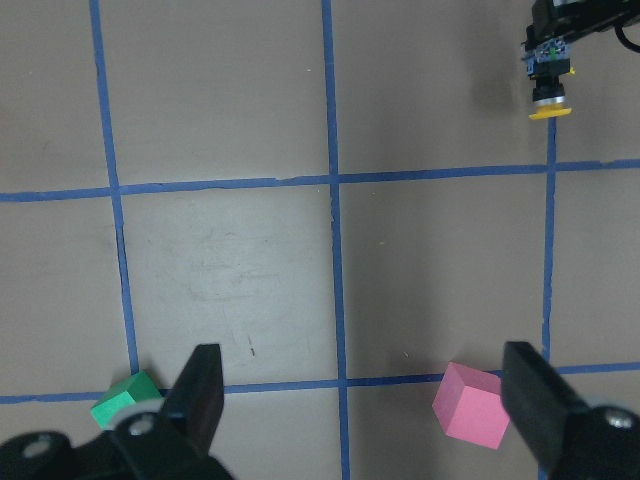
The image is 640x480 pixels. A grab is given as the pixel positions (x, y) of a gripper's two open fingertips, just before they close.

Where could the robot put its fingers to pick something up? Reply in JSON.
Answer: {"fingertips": [[431, 396], [509, 405]]}

